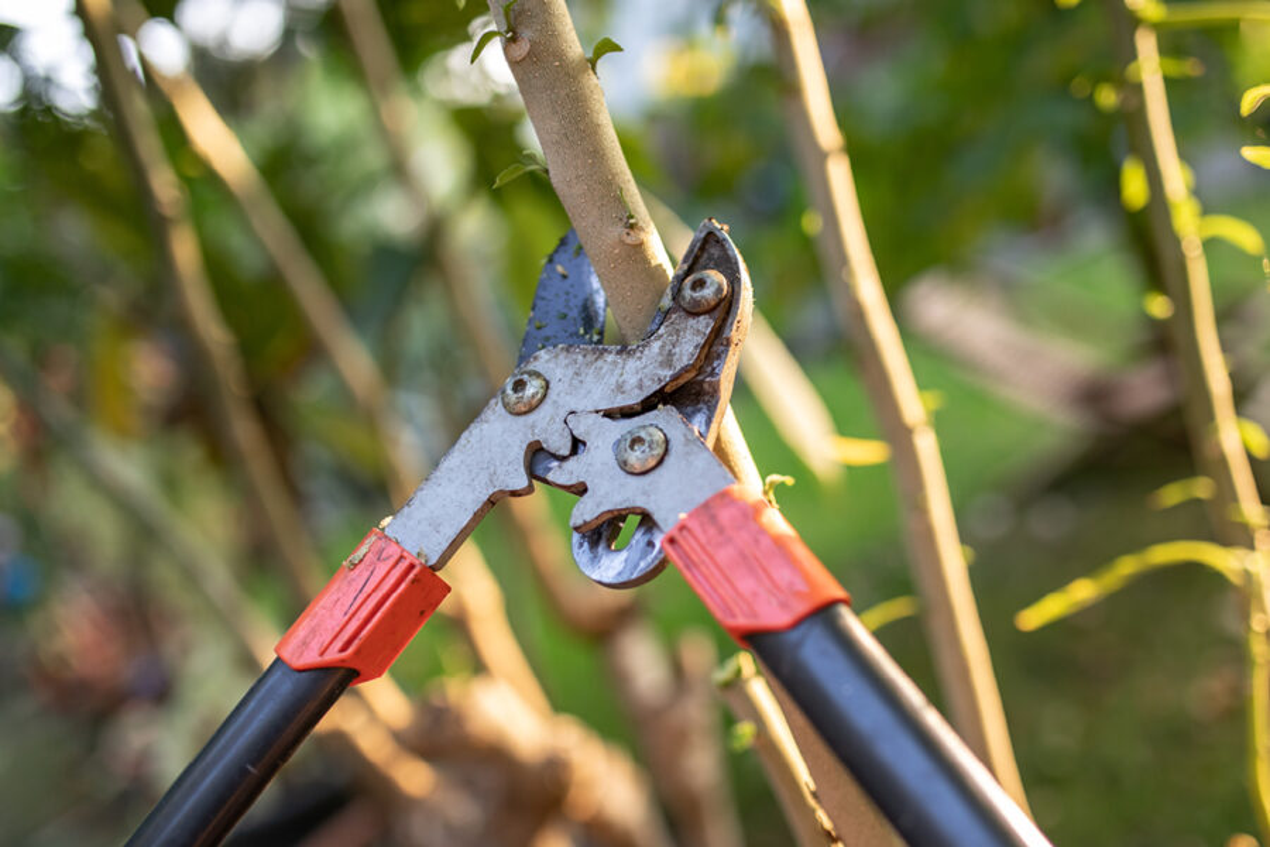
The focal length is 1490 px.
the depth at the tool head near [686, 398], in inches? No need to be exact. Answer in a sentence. It's 19 inches away.
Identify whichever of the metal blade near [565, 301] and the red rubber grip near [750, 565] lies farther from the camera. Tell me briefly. Farther: the metal blade
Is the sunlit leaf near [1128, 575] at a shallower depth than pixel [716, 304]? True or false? false
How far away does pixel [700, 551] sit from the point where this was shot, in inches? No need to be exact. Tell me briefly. 17 inches from the camera.
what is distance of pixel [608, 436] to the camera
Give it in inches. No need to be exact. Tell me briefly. Roughly 19 inches from the viewpoint.
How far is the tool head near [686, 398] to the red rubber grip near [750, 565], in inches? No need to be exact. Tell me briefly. Estimated: 3 inches.
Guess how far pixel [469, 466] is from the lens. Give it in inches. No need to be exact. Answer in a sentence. I'd estimate 19 inches.
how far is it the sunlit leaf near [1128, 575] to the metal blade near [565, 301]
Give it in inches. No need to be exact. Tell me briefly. Around 10 inches, point to point.
